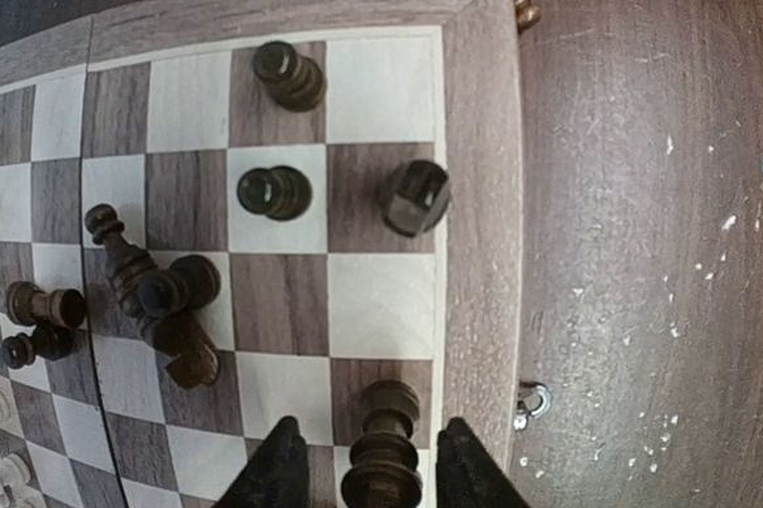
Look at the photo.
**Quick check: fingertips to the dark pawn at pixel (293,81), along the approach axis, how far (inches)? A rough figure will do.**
2 in.

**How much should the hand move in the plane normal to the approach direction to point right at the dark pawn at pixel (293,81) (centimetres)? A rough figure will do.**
Left by 2 cm; up by 7 cm.

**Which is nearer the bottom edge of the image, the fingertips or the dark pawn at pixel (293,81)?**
The fingertips.

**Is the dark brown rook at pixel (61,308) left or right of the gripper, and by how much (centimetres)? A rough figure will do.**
Left by 10 cm.

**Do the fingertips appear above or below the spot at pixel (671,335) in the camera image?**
Below.

